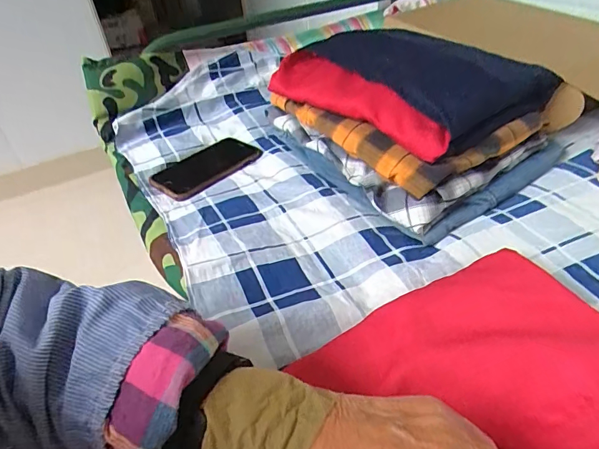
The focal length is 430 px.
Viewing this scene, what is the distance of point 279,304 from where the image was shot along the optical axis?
0.422m

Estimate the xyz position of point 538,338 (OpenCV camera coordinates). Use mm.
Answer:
(177, 85, 318)

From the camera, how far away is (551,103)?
1.968ft

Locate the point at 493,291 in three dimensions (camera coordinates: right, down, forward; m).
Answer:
(0.165, 0.057, 0.367)

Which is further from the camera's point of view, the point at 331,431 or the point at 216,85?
the point at 216,85

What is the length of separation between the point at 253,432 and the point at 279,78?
54.6 cm

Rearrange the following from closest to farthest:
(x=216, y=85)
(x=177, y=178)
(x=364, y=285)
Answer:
(x=364, y=285) < (x=177, y=178) < (x=216, y=85)

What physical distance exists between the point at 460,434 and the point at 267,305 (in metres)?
0.236

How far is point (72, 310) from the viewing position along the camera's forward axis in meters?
0.254

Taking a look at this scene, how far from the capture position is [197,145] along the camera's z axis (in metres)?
0.714

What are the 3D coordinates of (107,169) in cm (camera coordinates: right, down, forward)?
(-74.9, -21.6, 167.8)

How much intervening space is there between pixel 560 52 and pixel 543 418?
1174mm

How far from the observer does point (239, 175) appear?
25.36 inches

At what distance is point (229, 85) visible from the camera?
85.2 cm

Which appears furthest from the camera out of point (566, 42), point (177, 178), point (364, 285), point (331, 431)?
point (566, 42)

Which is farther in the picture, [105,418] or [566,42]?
[566,42]

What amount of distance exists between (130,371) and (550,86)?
620mm

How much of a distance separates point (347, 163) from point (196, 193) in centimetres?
21.5

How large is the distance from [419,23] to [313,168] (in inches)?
23.19

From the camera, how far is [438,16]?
97.5 centimetres

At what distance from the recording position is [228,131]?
0.735m

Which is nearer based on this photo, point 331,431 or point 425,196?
point 331,431

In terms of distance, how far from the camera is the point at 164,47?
0.829m
